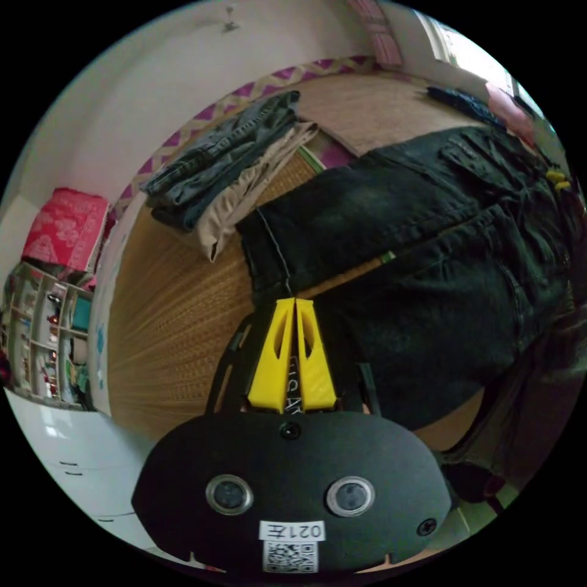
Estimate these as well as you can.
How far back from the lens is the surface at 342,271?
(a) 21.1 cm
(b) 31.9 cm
(a)

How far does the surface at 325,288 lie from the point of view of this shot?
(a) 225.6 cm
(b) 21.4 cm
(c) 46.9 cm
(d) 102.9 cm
(b)

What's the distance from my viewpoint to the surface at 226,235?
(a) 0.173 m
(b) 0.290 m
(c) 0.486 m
(b)

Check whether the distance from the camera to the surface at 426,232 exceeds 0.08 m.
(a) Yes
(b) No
(a)

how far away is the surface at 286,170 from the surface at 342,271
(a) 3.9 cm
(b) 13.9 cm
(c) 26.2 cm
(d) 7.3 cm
(c)

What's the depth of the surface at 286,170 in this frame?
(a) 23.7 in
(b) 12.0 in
(b)

